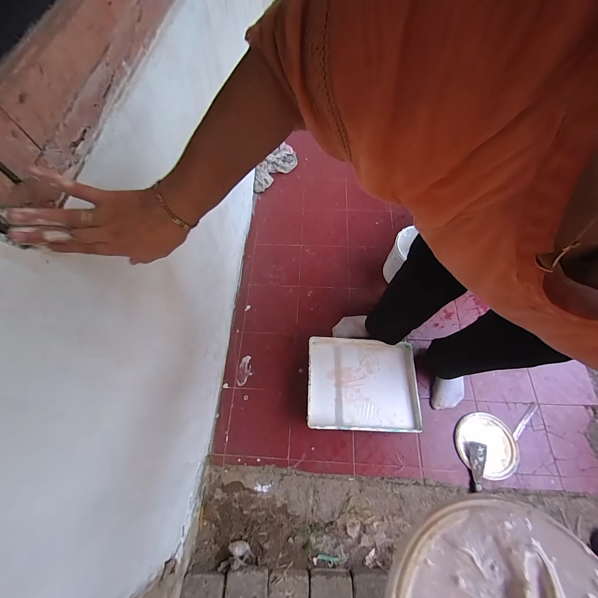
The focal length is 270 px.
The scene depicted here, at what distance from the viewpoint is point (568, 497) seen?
2.555 feet

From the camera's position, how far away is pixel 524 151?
0.616 ft

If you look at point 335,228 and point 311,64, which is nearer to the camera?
point 311,64

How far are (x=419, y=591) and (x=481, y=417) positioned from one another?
84.3 cm

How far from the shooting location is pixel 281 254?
45.89 inches

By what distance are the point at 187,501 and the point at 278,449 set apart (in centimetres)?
27.6

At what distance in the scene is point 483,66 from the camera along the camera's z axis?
160 millimetres

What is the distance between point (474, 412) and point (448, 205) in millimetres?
879

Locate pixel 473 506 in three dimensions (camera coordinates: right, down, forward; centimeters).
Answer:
(14.5, 17.3, 22.8)

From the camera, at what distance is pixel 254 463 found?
2.771 ft

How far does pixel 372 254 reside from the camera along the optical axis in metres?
1.163

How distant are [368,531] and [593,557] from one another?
73.1 centimetres

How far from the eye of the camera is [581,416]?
0.872 m

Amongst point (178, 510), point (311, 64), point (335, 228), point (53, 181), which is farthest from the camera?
point (335, 228)

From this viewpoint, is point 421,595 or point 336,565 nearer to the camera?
point 421,595

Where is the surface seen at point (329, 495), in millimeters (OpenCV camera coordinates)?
(92, 583, 809)

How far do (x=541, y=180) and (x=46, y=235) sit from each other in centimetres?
46.9

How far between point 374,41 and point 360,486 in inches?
38.44

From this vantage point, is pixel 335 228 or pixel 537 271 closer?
pixel 537 271

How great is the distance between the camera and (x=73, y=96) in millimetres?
344

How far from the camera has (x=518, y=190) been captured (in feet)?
0.712

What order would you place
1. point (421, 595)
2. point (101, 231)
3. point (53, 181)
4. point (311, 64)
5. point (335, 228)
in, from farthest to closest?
point (335, 228) → point (101, 231) → point (53, 181) → point (311, 64) → point (421, 595)

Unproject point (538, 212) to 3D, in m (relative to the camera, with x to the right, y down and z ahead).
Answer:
(0.192, -0.069, 0.219)
